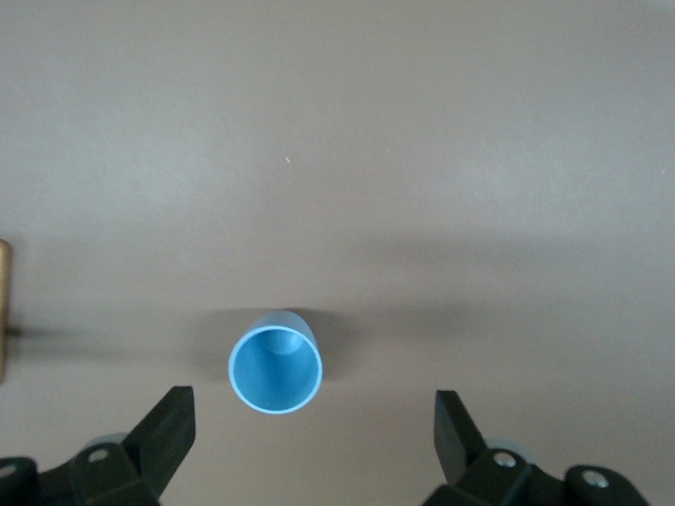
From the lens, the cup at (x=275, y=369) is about 16.9 inches away.
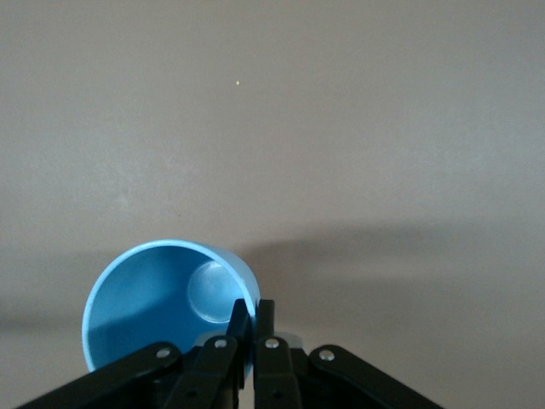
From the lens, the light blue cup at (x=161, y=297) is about 7.6 inches away.
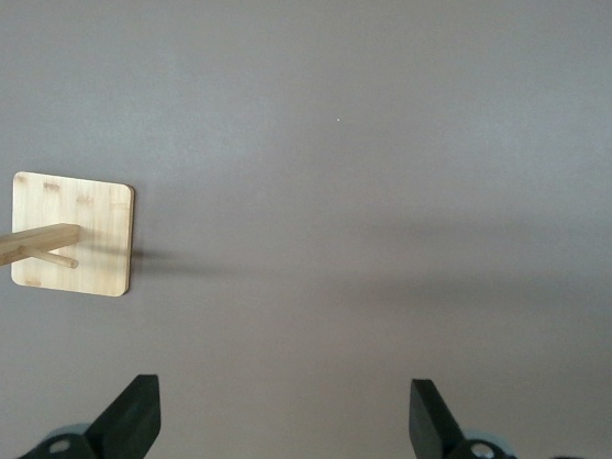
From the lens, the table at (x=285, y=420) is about 25.2 inches away.
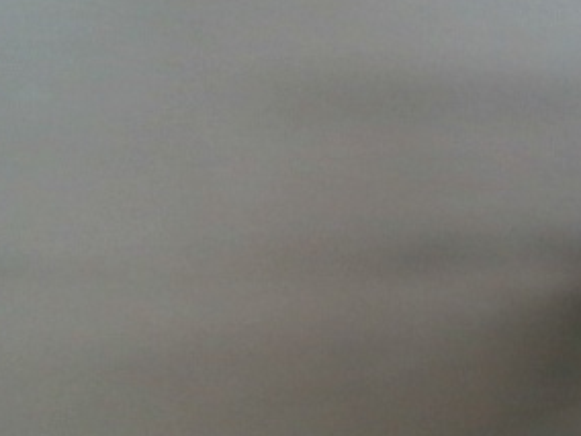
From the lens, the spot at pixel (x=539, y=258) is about 23.2 inches away.
